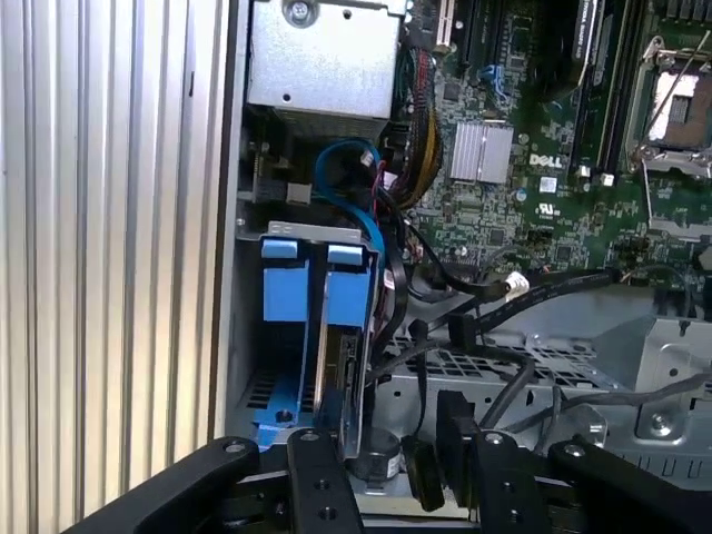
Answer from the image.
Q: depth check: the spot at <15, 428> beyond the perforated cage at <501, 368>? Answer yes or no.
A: Yes.
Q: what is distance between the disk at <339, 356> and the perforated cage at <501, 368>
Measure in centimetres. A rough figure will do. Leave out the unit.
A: 15
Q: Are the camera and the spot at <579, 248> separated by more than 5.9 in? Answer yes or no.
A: Yes.
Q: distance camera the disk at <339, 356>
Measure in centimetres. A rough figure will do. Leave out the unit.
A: 23
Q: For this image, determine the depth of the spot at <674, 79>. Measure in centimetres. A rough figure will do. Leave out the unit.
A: 33
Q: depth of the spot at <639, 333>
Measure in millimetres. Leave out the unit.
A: 294
